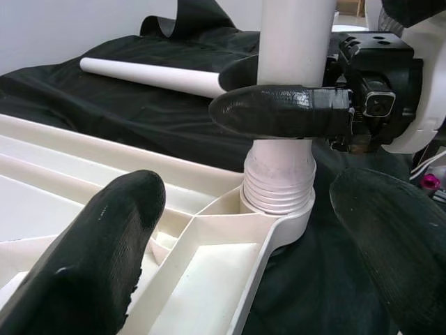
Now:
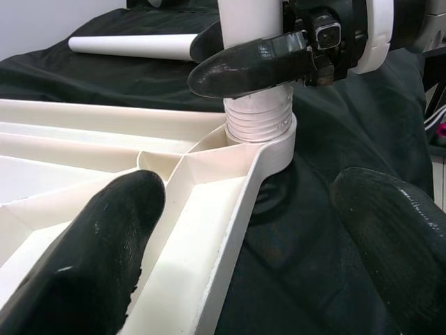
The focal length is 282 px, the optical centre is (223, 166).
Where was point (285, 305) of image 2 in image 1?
out of view
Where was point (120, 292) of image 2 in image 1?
on the gripper
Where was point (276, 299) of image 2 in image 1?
out of view
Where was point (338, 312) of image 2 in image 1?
out of view
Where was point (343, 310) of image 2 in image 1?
out of view
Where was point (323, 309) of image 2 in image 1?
out of view
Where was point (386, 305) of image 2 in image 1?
on the gripper
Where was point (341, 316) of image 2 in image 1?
out of view
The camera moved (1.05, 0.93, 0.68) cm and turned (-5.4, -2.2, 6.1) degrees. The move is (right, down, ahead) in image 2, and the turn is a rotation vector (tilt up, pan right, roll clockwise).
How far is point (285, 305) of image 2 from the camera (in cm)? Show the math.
Same point in image 1: out of view, so can't triangulate
Depth ~ 15.1 cm
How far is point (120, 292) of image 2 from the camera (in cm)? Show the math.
Same point in image 1: it moves with the camera, so can't triangulate
Depth ~ 6.6 cm
